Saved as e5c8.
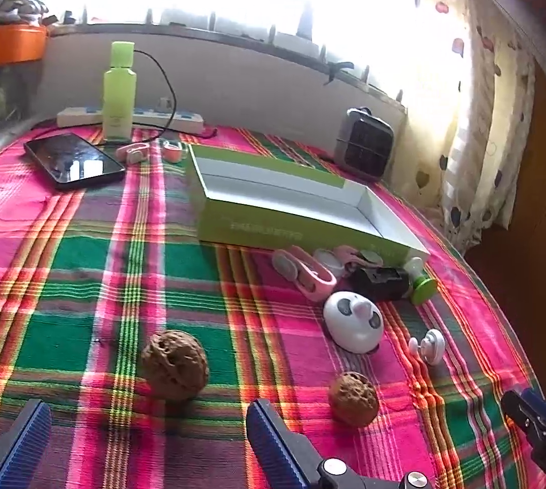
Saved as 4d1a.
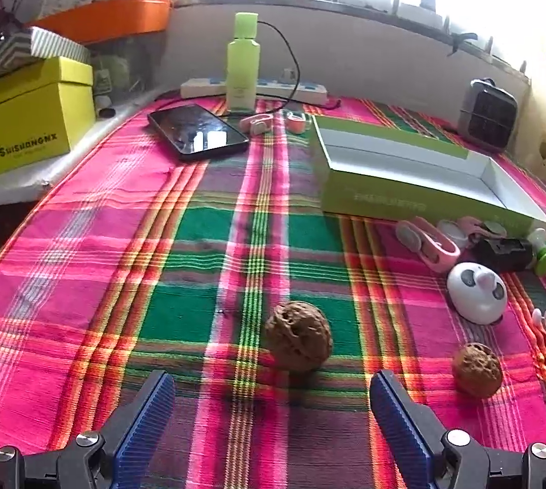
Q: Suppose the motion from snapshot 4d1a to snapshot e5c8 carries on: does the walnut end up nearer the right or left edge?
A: left
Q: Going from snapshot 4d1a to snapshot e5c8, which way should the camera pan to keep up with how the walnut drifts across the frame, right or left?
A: left
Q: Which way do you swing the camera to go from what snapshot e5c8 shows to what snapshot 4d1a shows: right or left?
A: left
